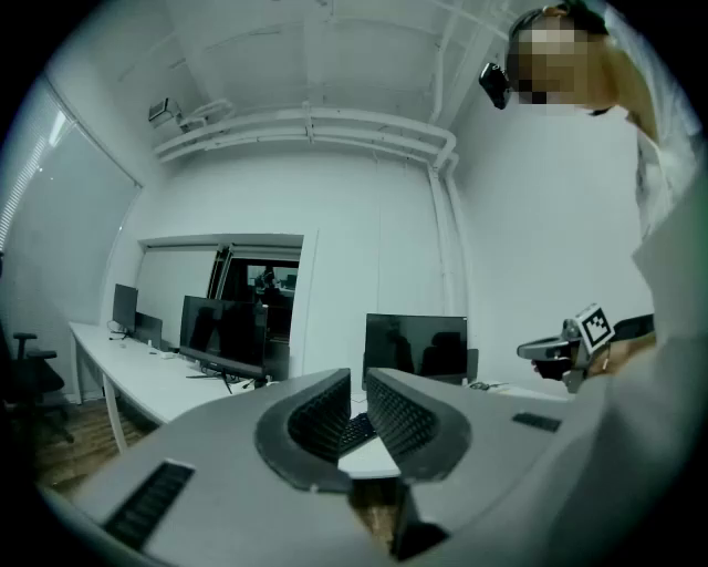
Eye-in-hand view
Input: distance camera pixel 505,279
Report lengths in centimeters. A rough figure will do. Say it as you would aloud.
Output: Ninety-seven centimetres.
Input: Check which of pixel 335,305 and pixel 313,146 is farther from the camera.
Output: Pixel 313,146.
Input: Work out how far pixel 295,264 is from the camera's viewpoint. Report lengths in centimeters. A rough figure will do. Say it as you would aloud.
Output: One hundred thirty-five centimetres.
